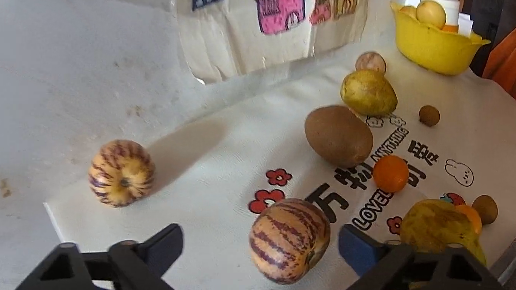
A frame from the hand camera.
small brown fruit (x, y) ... (429, 115)
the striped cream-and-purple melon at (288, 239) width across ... 5.1 cm.
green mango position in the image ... (368, 92)
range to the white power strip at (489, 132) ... White power strip not found.
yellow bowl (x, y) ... (439, 49)
